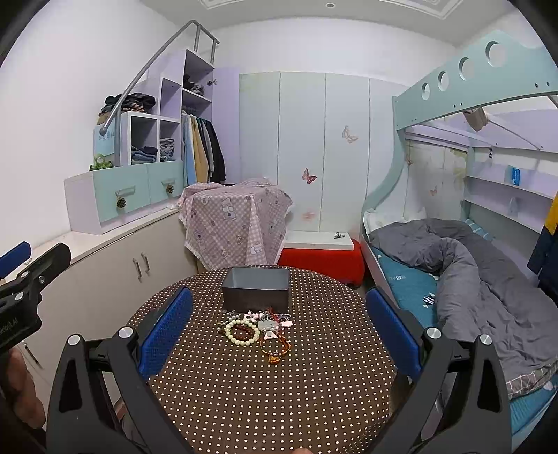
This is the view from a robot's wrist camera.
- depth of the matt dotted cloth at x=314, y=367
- Its depth is about 303 millimeters.
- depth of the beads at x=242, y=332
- Its depth is about 391 millimeters.
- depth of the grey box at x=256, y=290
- Its depth is about 427 millimeters.
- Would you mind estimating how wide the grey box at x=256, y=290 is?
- The grey box at x=256, y=290: about 141 millimeters.
